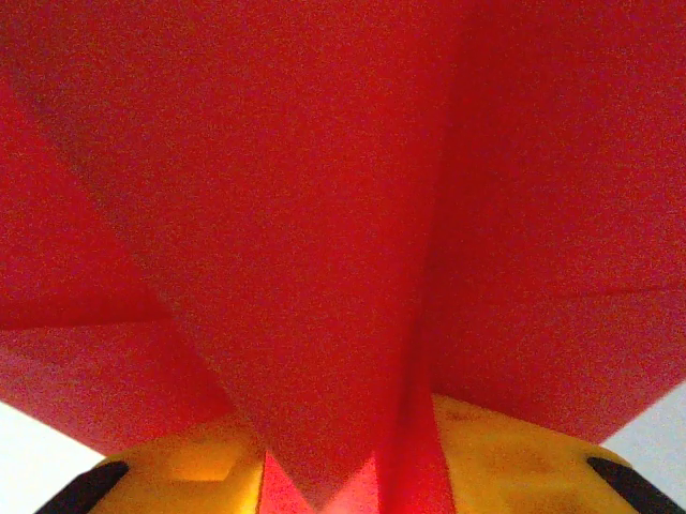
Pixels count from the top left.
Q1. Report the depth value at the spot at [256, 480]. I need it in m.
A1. Approximately 0.062m.

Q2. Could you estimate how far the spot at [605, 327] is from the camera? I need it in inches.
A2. Its depth is about 3.0in.

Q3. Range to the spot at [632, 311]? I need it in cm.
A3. Roughly 7.4cm.

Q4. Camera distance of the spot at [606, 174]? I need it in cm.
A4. Approximately 6.0cm.

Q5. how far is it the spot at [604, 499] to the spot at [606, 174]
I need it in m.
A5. I'd say 0.044m.

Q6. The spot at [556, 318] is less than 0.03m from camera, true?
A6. no

